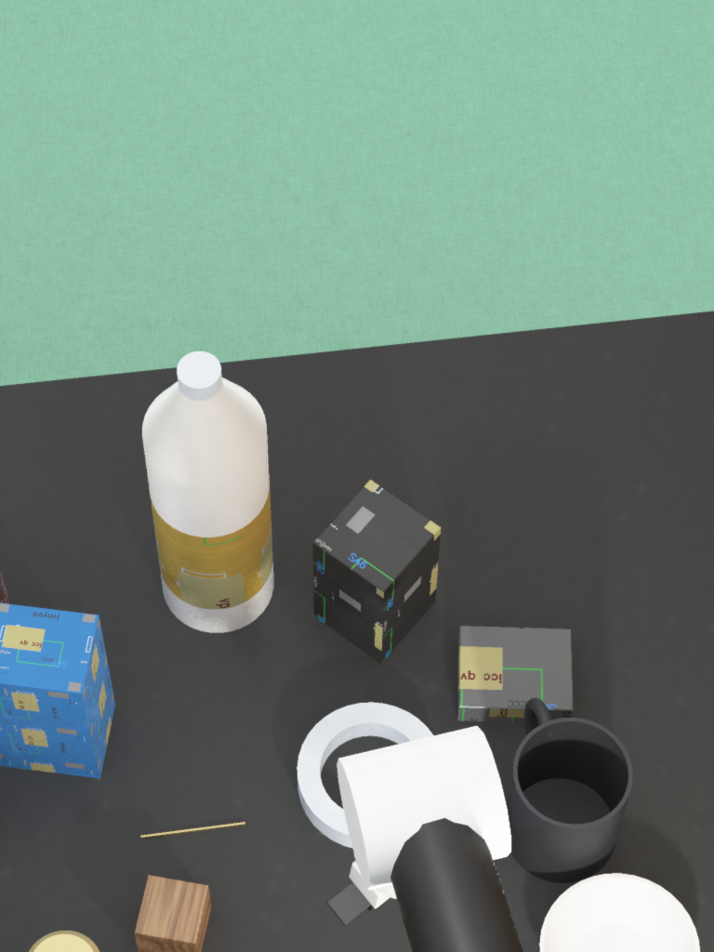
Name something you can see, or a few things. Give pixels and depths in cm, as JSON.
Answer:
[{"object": "bottle", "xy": [210, 497], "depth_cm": 170.8}, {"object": "box", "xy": [513, 672], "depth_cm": 184.7}]

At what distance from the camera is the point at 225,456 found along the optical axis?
66.23 inches

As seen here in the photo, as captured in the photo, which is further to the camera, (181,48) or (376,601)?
(181,48)

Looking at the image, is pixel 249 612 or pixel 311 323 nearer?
pixel 249 612

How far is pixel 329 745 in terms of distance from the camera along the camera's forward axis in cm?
182.3

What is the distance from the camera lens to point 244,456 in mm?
1692

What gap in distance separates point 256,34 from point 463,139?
1.007 ft

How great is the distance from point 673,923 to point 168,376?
2.022ft

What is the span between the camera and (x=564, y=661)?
1852mm

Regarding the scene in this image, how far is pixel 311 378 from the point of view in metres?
2.01

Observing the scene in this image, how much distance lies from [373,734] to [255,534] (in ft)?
0.61

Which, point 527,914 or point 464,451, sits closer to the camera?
point 527,914

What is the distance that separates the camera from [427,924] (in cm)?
139.8

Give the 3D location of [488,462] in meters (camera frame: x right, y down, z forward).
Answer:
(0.107, -0.011, 1.970)

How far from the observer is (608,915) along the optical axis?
1.77 m

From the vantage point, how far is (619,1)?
309.4 centimetres

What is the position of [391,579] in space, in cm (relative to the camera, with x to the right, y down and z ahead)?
(2.6, 7.6, 177.8)

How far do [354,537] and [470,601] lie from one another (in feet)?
0.50
